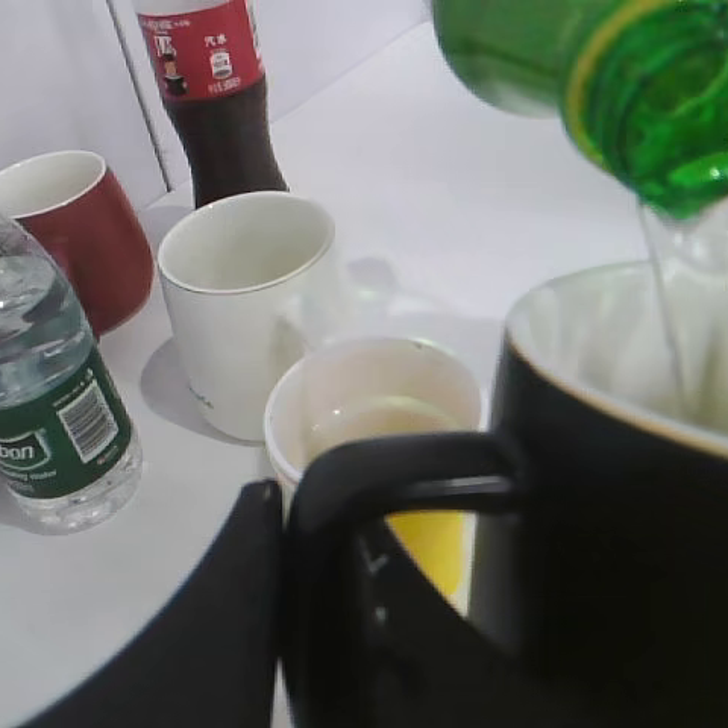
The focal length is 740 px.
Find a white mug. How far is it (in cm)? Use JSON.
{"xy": [241, 304], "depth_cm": 31.0}
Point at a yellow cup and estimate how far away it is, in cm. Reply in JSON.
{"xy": [385, 410], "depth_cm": 28.4}
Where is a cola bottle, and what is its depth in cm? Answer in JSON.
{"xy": [219, 91], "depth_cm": 41.0}
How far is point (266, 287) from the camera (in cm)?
30.8
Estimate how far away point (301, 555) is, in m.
0.092
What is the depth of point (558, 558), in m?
0.088
